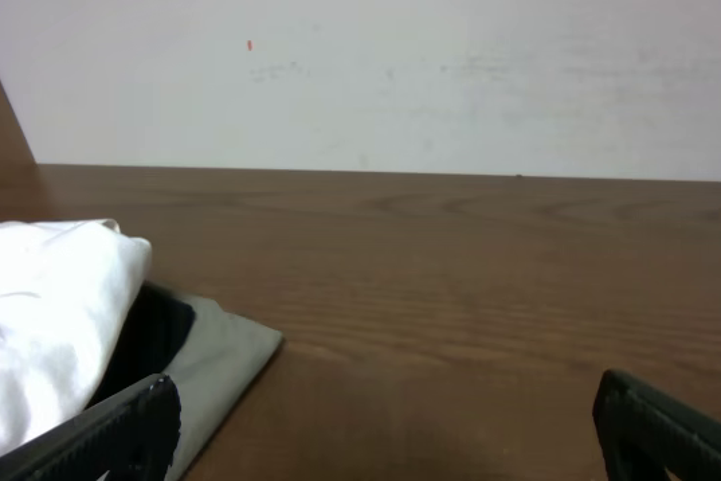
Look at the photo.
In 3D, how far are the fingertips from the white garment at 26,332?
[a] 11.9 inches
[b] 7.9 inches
b
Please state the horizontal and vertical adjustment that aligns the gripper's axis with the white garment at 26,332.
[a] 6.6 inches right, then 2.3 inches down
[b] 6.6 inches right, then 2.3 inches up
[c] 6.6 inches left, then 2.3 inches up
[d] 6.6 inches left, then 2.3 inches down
d
